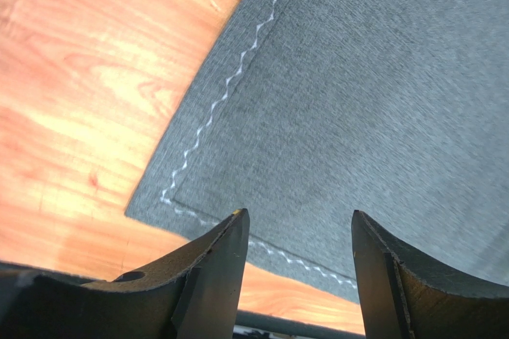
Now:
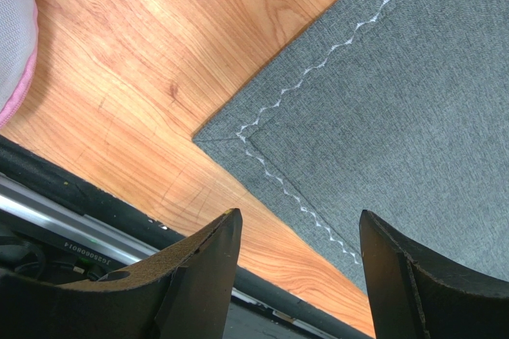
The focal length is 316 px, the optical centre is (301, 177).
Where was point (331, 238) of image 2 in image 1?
[288, 260]
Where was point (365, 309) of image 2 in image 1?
[355, 313]
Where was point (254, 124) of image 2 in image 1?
[172, 187]
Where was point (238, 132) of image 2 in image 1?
[161, 197]
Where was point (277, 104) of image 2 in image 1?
[185, 165]
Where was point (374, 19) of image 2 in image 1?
[240, 70]
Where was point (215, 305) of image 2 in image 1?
on the gripper
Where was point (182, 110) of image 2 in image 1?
[108, 193]
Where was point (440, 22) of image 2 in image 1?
[304, 51]
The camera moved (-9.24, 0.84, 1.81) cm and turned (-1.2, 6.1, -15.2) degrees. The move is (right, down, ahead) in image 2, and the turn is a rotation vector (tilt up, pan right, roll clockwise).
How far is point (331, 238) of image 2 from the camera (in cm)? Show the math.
In image 1: (288, 260)
Lens distortion: small
With the camera's turn undone = (288, 260) rotated by (1.2, -6.1, 15.2) degrees = (234, 243)
Shift in x = 234 - 331 = -97 px
Pixels from centre = 234 - 301 = -67 px
Depth = (focal length * move right - pixels from centre * move ahead) / shift = (316 * (-9.24) - (-67) * 1.81) / (-97) = (-2919.84 - (-121.27)) / (-97) = -2798.57 / (-97) = 28.9 cm
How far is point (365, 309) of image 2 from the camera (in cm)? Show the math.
In image 1: (355, 313)
Lens distortion: small
With the camera's turn undone = (355, 313) rotated by (1.2, -6.1, 15.2) degrees = (285, 309)
Shift in x = 285 - 365 = -80 px
Pixels from centre = 285 - 301 = -16 px
Depth = (focal length * move right - pixels from centre * move ahead) / shift = (316 * (-9.24) - (-16) * 1.81) / (-80) = (-2919.84 - (-28.96)) / (-80) = -2890.88 / (-80) = 36.1 cm
